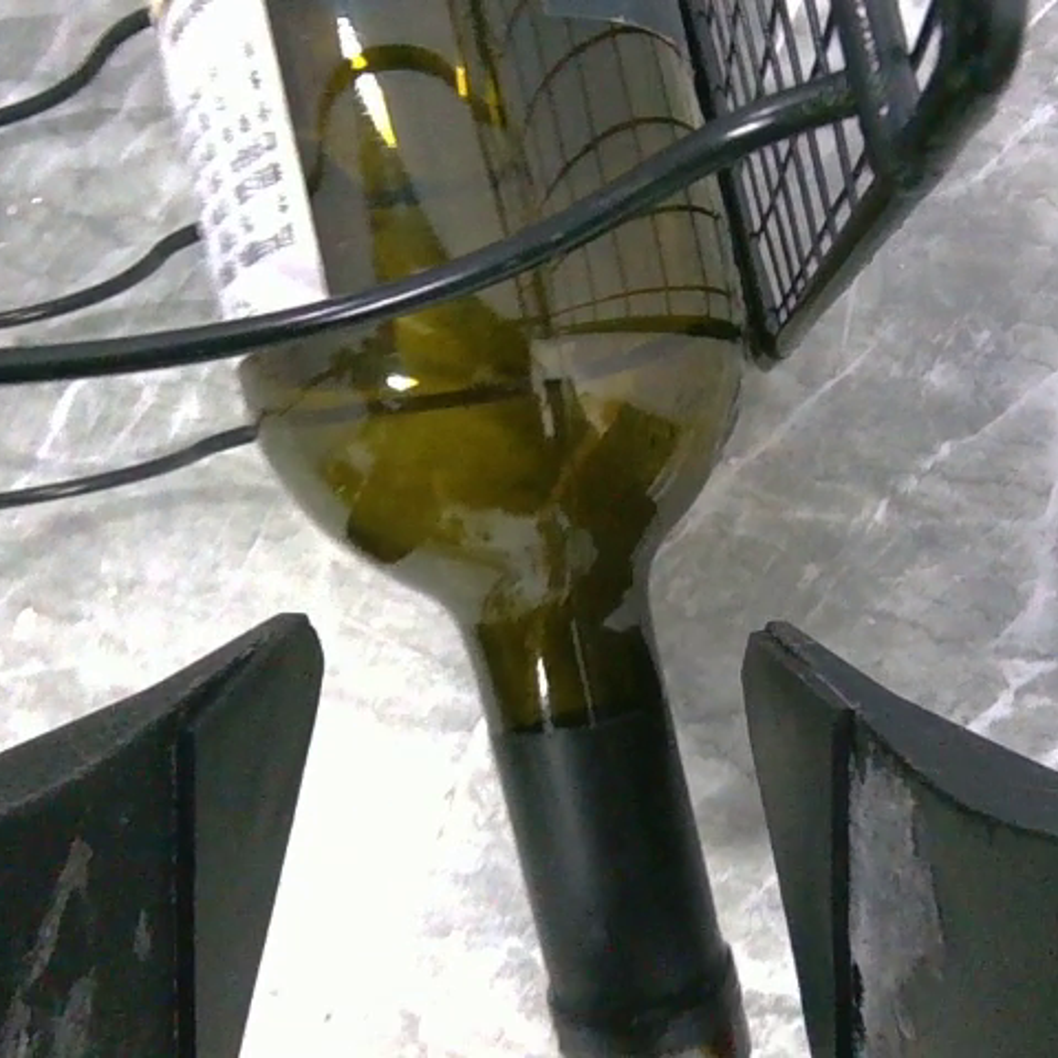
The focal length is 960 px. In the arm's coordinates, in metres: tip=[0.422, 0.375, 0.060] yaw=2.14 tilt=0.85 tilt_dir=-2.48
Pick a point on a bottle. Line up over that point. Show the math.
Bottle: at (494, 430)
Going straight down, the gripper lands at: (531, 644)
Offset right in the picture ~ 0.000 m
Offset up in the picture ~ 0.031 m
Picture right, in the arm's axes = (cos(yaw), sin(yaw)) = (cos(2.14), sin(2.14)) = (-0.539, 0.842)
Picture up, in the arm's axes = (-sin(yaw), cos(yaw)) = (-0.842, -0.539)
Move = offset right * picture right + offset up * picture up = 0.000 * (-0.539, 0.842) + 0.031 * (-0.842, -0.539) = (-0.026, -0.017) m
Target = tip + move = (0.422, 0.375) + (-0.026, -0.017) = (0.396, 0.358) m
Distance to move = sqrt((-0.026)**2 + (-0.017)**2) = 0.031 m
Lined up already (within 0.02 m)? 0.031 >= 0.02, so no
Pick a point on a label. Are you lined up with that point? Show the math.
Label: at (223, 78)
Going straight down, the gripper lands at: (531, 644)
Offset right in the picture ~ -0.033 m
Offset up in the picture ~ 0.073 m
Picture right, in the arm's axes = (cos(yaw), sin(yaw)) = (cos(2.14), sin(2.14)) = (-0.539, 0.842)
Picture up, in the arm's axes = (-sin(yaw), cos(yaw)) = (-0.842, -0.539)
Move = offset right * picture right + offset up * picture up = -0.033 * (-0.539, 0.842) + 0.073 * (-0.842, -0.539) = (-0.044, -0.067) m
Target = tip + move = (0.422, 0.375) + (-0.044, -0.067) = (0.378, 0.308) m
Distance to move = sqrt((-0.044)**2 + (-0.067)**2) = 0.080 m
Lined up (within 0.02 m)? 0.080 >= 0.02, so no
